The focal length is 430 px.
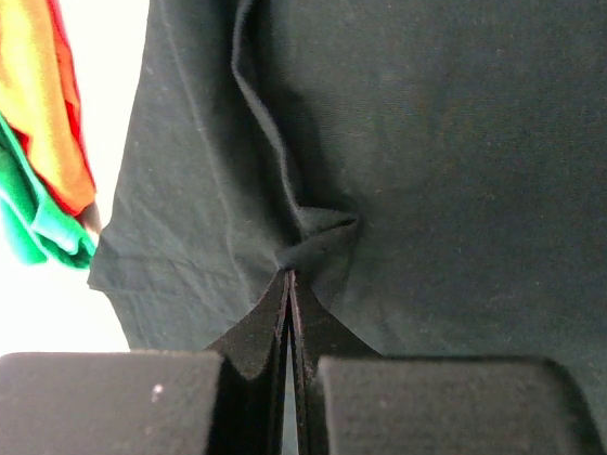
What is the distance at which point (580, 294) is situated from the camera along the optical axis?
0.10 meters

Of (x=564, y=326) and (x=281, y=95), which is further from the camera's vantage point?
(x=281, y=95)

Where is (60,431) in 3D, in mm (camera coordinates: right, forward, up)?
(-18, 31, -15)

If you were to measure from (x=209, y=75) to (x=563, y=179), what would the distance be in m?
0.11

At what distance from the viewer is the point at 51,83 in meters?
0.22

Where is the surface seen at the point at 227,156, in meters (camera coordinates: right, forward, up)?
(-0.028, 0.155, 0.026)

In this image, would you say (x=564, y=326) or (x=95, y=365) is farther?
(x=564, y=326)

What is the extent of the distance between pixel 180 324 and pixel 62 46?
0.546 feet

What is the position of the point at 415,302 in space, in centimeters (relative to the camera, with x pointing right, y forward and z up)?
(3.7, 13.9, -2.5)

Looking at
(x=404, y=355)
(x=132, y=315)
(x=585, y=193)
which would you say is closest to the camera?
(x=585, y=193)

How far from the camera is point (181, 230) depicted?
208 mm

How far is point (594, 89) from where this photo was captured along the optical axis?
0.09 meters

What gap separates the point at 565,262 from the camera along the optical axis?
0.10 m

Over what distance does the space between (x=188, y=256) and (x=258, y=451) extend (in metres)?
0.16

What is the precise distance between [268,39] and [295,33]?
0.038ft

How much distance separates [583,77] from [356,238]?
3.07 inches

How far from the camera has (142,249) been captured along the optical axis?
0.771ft

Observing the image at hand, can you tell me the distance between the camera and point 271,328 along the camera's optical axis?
0.10m

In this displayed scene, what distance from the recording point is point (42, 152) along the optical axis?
0.24 m

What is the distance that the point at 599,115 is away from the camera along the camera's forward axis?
0.299 ft

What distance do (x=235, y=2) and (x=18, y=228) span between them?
0.21m

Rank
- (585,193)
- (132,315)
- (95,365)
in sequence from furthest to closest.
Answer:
(132,315)
(585,193)
(95,365)

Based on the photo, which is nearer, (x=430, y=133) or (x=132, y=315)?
(x=430, y=133)
